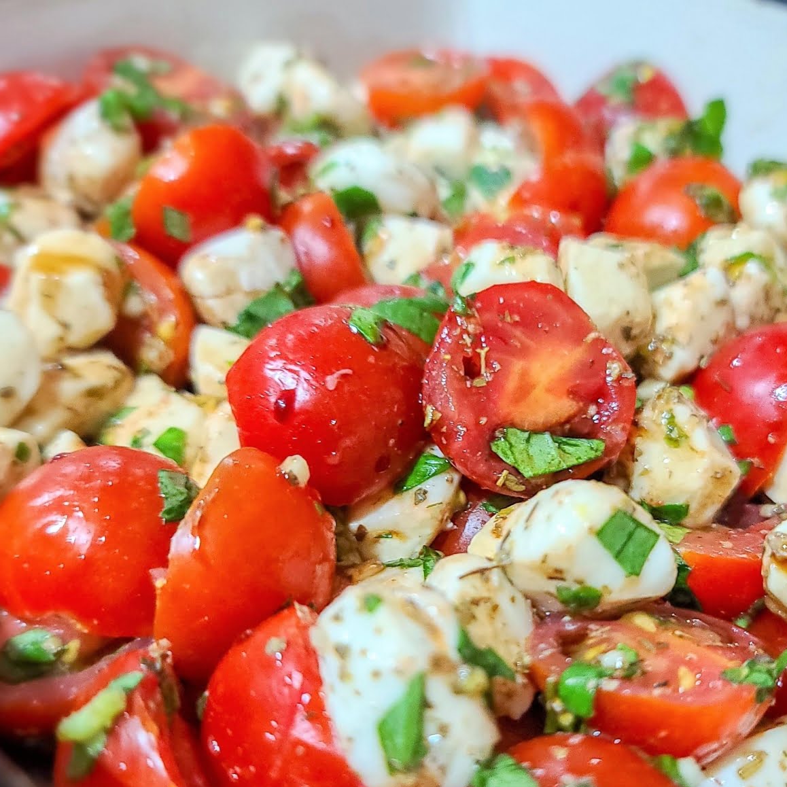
The object referred to as the chopped parsley bit at column 544, row 451 is roughly 0.013 m long.
Side to side, the width of the chopped parsley bit at column 544, row 451 is about 0.005 m.
Between the mozzarella chunk at column 385, row 674 and the chopped parsley bit at column 544, row 451, the distance is 0.039 m.
Comparing the chopped parsley bit at column 544, row 451 and the mozzarella chunk at column 385, row 674, the smaller distance from the camera belongs to the mozzarella chunk.
